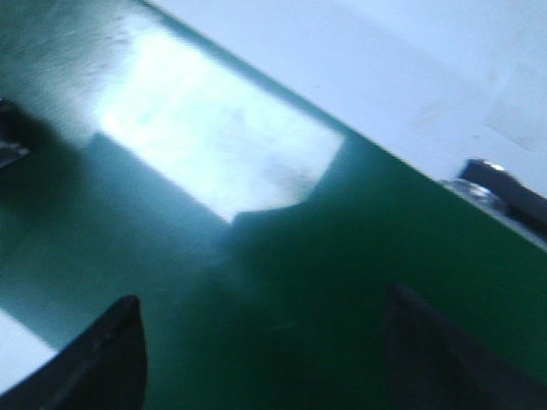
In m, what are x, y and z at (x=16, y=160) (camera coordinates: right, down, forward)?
(-0.106, -0.018, 0.206)

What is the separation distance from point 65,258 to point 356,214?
12.0cm

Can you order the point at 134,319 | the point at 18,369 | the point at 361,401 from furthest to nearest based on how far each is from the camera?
the point at 18,369, the point at 361,401, the point at 134,319

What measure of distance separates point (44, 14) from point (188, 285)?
0.130 m

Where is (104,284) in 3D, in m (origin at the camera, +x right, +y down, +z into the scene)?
(-0.069, 0.032, 0.205)

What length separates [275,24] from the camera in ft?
0.917

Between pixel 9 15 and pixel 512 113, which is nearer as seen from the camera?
pixel 9 15

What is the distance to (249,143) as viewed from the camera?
0.680ft

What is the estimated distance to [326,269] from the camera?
8.05 inches

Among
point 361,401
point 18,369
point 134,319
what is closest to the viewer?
point 134,319

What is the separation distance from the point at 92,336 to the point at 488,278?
0.531 ft

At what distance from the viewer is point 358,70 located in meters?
0.278

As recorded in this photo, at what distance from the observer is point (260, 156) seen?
20.7cm

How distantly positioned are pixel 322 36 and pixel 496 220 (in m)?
0.140

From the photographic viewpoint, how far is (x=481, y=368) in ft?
0.262

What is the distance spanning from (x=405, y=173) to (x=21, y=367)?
0.742 ft

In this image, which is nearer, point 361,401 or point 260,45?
point 361,401

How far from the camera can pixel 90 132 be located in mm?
208

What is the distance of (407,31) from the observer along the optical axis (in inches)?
11.05

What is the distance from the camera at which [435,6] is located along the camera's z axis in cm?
28.2

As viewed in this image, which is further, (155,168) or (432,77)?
(432,77)

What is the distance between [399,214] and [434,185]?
18 millimetres

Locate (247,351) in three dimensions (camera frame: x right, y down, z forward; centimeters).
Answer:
(-1.1, 5.9, 20.4)
